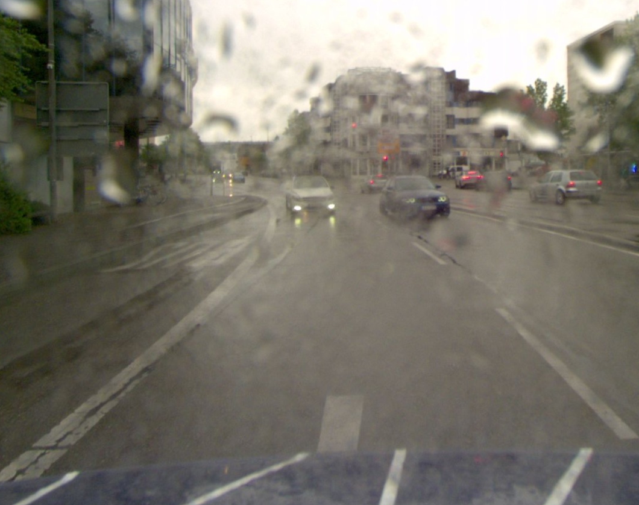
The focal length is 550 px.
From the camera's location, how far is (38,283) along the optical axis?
9539 millimetres

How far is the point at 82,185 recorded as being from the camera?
25383mm

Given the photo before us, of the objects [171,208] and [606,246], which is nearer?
[606,246]

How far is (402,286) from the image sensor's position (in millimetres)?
8085

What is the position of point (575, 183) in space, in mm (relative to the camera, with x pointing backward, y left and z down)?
(-20180, -10139, -2641)

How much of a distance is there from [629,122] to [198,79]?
90.2 ft

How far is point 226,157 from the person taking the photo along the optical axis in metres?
45.8

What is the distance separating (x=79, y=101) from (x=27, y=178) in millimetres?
3395

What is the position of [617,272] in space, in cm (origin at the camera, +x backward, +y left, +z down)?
(-809, -469, 33)

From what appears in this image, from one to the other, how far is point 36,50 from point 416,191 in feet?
37.9

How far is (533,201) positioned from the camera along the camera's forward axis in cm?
2399

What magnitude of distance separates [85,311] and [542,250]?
7.83m

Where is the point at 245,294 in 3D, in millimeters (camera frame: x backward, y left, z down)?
(-8357, 989, 562)

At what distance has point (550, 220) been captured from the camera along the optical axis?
1599cm

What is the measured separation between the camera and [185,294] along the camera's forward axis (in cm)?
855

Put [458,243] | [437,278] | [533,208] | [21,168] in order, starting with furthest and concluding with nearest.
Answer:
[21,168]
[533,208]
[458,243]
[437,278]

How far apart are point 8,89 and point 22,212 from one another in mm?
6405

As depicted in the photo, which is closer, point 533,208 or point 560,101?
point 533,208

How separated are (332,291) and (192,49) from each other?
2635 centimetres

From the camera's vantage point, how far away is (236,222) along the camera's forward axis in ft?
68.6

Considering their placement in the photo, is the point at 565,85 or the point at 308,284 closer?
the point at 308,284

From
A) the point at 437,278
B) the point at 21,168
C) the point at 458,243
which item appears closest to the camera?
the point at 437,278

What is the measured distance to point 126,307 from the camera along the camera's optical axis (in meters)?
7.97
